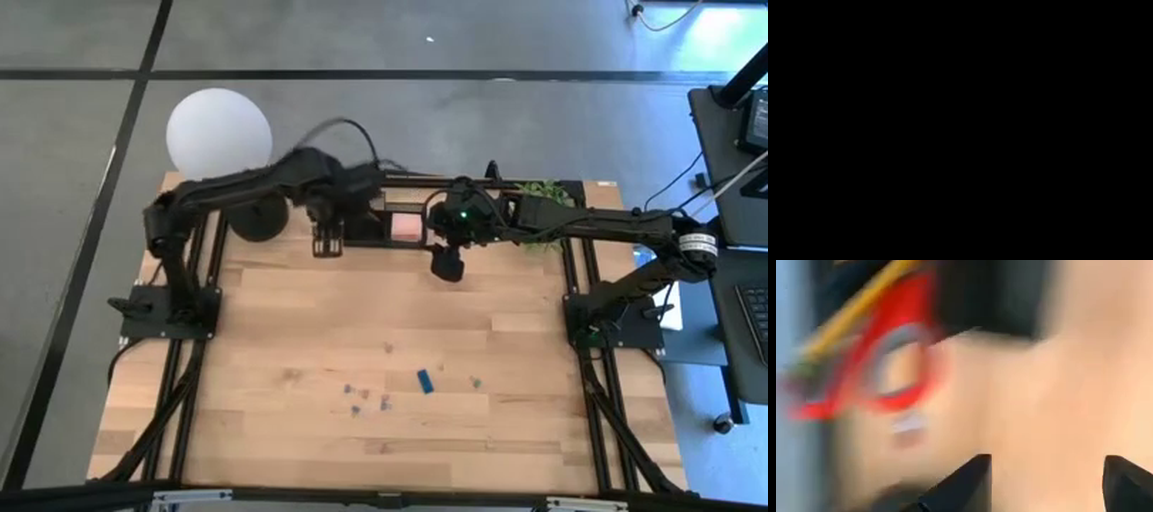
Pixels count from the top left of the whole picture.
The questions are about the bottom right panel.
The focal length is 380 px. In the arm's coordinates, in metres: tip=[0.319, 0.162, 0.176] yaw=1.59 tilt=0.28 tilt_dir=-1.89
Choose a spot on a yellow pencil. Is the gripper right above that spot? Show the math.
Yellow pencil: at (889, 268)
Where the gripper would land: (1092, 374)
Offset right in the image: about -0.097 m
Offset up in the image: about 0.068 m
Image right, in the arm's axes = (cos(yaw), sin(yaw)) = (cos(1.59), sin(1.59)) = (-0.019, 1.000)
Image up, in the arm's axes = (-sin(yaw), cos(yaw)) = (-1.000, -0.019)
Move = offset right * image right + offset up * image up = -0.097 * (-0.019, 1.000) + 0.068 * (-1.000, -0.019) = (-0.066, -0.098) m
New position = tip + move = (0.319, 0.162) + (-0.066, -0.098) = (0.253, 0.064) m
Length of the move = sqrt((-0.066)^2 + (-0.098)^2) = 0.118 m
Lined up (within 0.02 m)? 0.118 >= 0.02, so no
